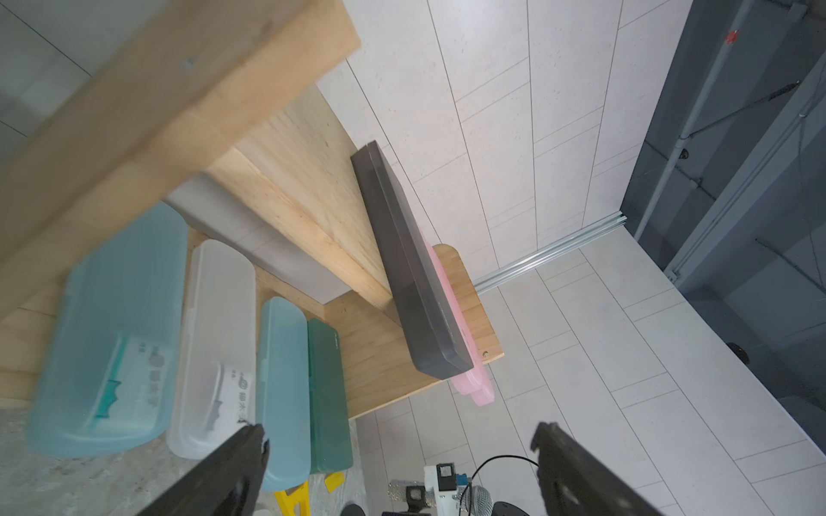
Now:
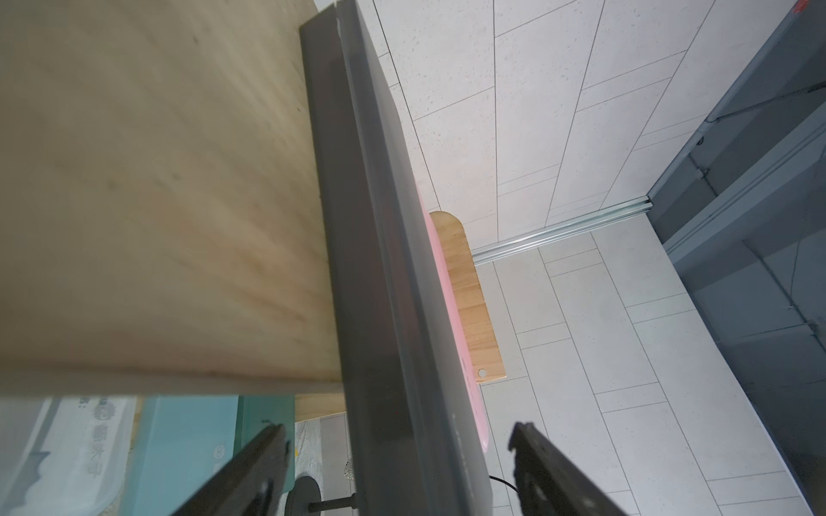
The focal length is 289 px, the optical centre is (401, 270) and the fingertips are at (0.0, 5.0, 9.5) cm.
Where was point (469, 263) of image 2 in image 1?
[467, 279]
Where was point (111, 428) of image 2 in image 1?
[247, 394]
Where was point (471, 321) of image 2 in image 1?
[472, 318]
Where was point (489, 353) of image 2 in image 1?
[488, 339]
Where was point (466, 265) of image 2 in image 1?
[464, 279]
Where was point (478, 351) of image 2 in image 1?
[480, 339]
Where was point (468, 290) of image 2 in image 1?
[468, 296]
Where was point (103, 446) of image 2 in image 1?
[244, 404]
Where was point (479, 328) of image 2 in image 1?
[479, 322]
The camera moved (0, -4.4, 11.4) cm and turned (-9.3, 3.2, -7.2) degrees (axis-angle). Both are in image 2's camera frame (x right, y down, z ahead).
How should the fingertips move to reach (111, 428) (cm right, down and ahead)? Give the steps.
Same point in image 1: (247, 394)
Lens distortion: small
Corrected for the turn = (247, 394) rotated by (9.3, -3.2, 7.2) degrees = (223, 324)
Disparity in x = 223 − 111 = 112 px
Pixels from centre = 223 − 401 = -178 px
Depth = (focal length × move right − pixels from centre × move ahead) / disparity = (289 × 0 − (-178) × 11.4) / 112 = (0 − (-2029.2)) / 112 = 2029.2 / 112 = 18.1 cm
Right of the camera ≈ -18.3 cm
Down from the camera ≈ 9.3 cm
From the fingertips = (right, down, depth) − fingertips = (-18.3, 9.3, 18.1) − (0.0, 5.0, 9.5) = (-18.3, 4.3, 8.6) cm
If I closed now, would that point be between the fingertips? no
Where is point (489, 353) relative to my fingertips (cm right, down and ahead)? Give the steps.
Same point in image 1: (488, 339)
Lens distortion: small
Corrected for the turn = (488, 339) rotated by (9.3, -3.2, 7.2) degrees = (463, 299)
Disparity in y = 299 − 353 = -54 px
Pixels from centre = 299 − 270 = 29 px
Depth = (focal length × move down − pixels from centre × move ahead) / disparity = (289 × (-4.4) − 29 × 11.4) / (-54) = (-1271.6 − 330.6) / (-54) = -1602.2 / (-54) = 29.7 cm
Right of the camera ≈ 9.0 cm
Down from the camera ≈ 8.0 cm
From the fingertips = (right, down, depth) − fingertips = (9.0, 8.0, 29.7) − (0.0, 5.0, 9.5) = (9.0, 3.0, 20.2) cm
If I closed now, would that point be between the fingertips? no
